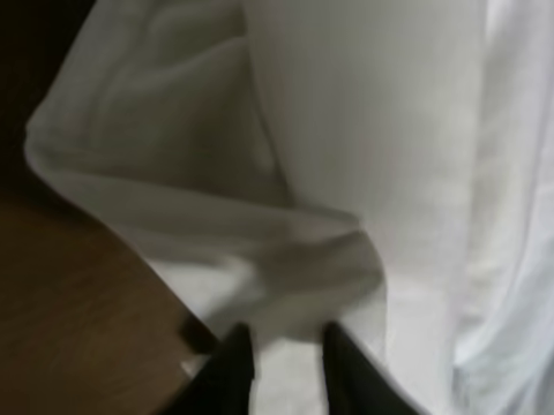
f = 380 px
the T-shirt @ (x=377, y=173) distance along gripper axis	0.05m.
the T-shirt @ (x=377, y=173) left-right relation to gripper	Right.
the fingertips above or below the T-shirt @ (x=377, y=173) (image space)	Below.
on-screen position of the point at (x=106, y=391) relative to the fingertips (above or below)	Below.
